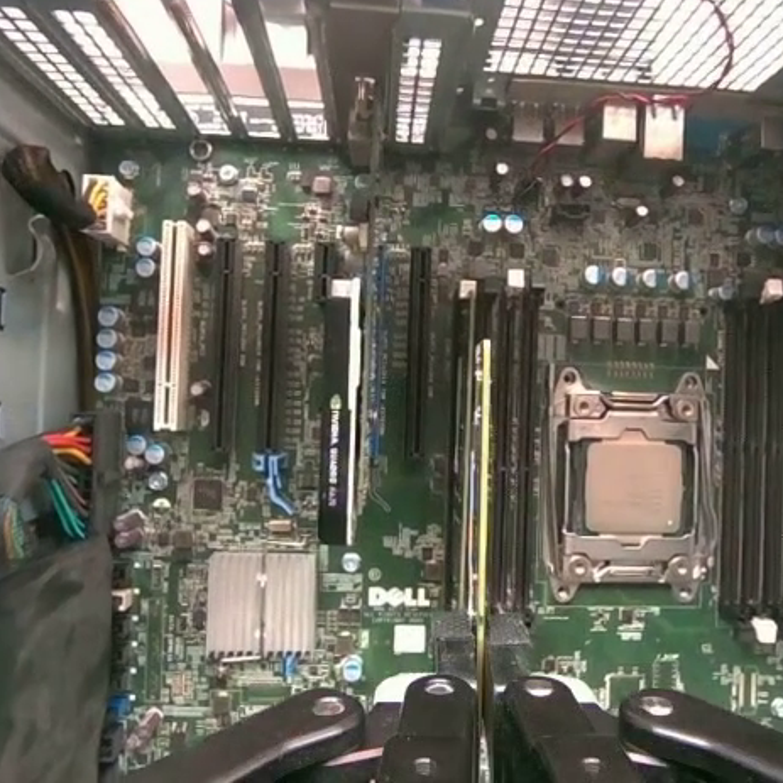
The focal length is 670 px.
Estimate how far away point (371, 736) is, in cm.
10.6
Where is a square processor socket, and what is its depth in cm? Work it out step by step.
Pixel: (633, 479)
Endpoints: (633, 432), (633, 535)
Size in pixels = 535 - 432 = 103 px
True size ≈ 4.5 cm
Depth = focal length · true size / size in pixels = 670 · 4.5 / 103 = 29.3 cm
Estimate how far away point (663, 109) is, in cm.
27.3
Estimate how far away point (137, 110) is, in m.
0.257
